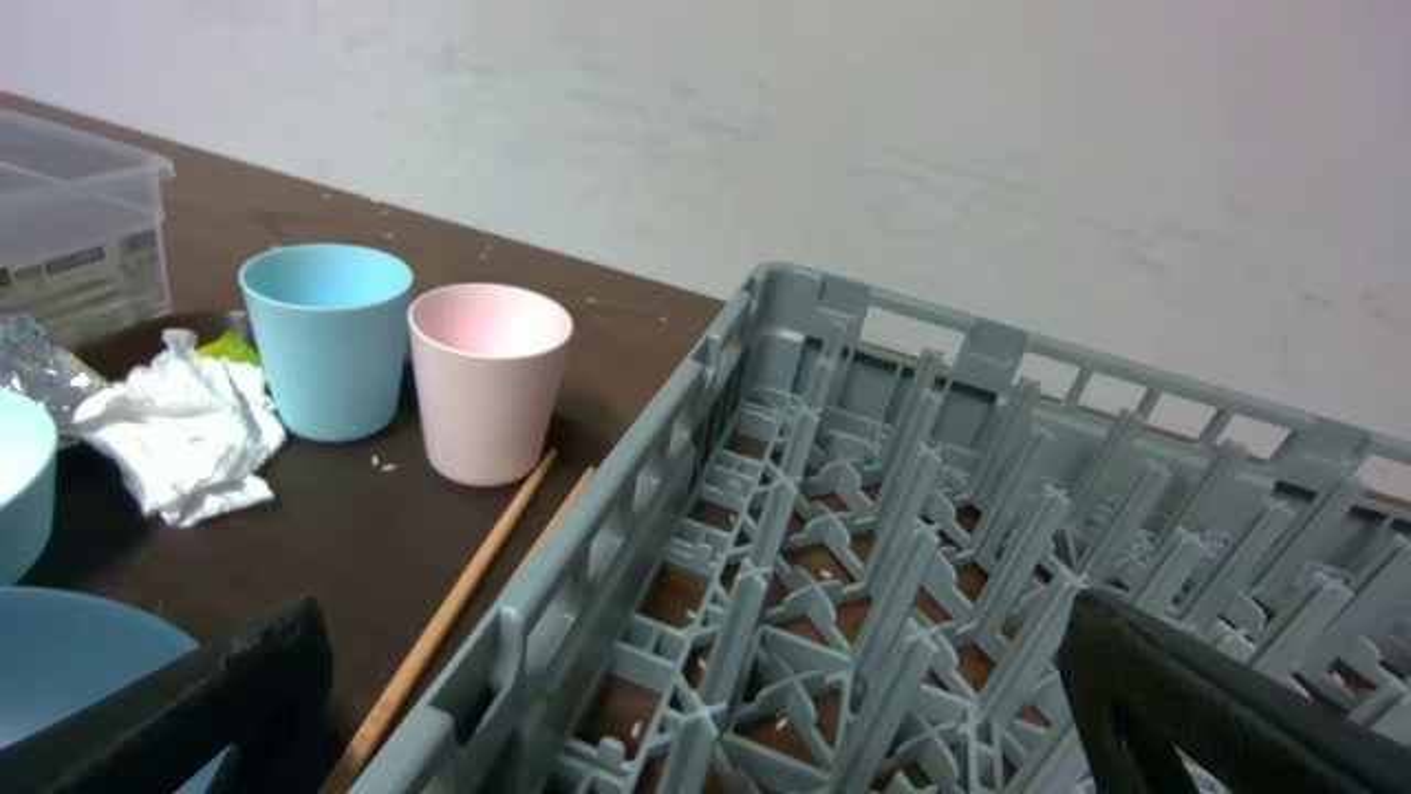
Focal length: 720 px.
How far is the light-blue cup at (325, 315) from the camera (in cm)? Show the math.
Physical span ~ 10.1 cm
Edge pixels: (325, 245), (325, 440)
Span in pixels = 440 - 245 = 195 px
Depth = focal length * physical span / span in pixels = 720 * 10.1 / 195 = 37.3 cm
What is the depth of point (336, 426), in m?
0.358
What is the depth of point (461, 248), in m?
0.621
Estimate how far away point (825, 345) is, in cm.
44.8
